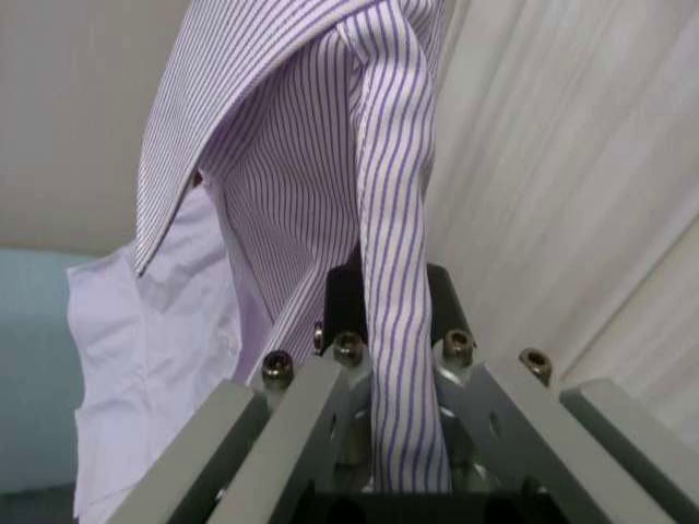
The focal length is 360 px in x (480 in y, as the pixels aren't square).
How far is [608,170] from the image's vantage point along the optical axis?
0.38 meters

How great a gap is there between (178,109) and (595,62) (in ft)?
1.39

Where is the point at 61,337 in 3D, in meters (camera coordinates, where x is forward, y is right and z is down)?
(0.595, -0.484, 0.094)

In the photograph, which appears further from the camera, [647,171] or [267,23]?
[647,171]

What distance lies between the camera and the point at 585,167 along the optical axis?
15.63 inches

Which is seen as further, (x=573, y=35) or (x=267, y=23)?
(x=573, y=35)

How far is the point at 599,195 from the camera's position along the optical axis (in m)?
0.39

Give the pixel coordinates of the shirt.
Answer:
(294, 165)

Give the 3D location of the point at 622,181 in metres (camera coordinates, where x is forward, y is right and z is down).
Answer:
(0.373, 0.294, -0.066)

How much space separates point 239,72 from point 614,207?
0.42 meters

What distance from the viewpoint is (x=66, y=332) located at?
1.949 feet

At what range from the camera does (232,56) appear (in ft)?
0.40

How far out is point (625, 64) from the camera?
0.35m

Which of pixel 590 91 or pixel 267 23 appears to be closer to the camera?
pixel 267 23

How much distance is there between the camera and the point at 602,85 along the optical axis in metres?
0.37

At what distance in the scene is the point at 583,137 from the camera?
0.39 metres

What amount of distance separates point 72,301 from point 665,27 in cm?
83.9
